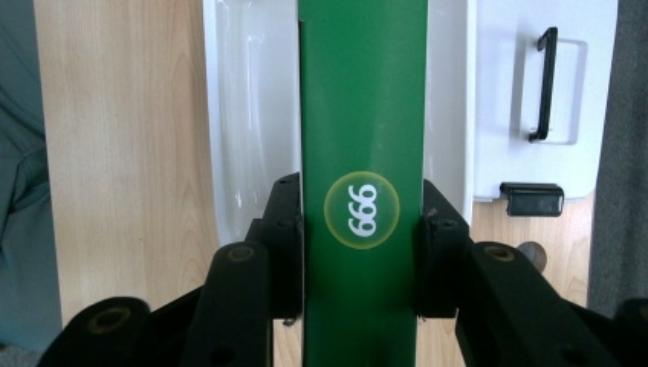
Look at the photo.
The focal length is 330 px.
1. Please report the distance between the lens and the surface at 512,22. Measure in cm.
33.4 cm
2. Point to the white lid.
505,92
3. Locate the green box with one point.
364,98
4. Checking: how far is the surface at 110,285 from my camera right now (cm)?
33.0 cm
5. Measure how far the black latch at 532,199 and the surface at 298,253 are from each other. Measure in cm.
34.7 cm
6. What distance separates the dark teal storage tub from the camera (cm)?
I'd need a view that shows the dark teal storage tub, and this one doesn't.
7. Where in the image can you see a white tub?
249,115
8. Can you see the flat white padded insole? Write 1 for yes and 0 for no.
0
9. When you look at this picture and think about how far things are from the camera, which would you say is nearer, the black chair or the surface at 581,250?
I don't see the black chair anywhere in the frame.
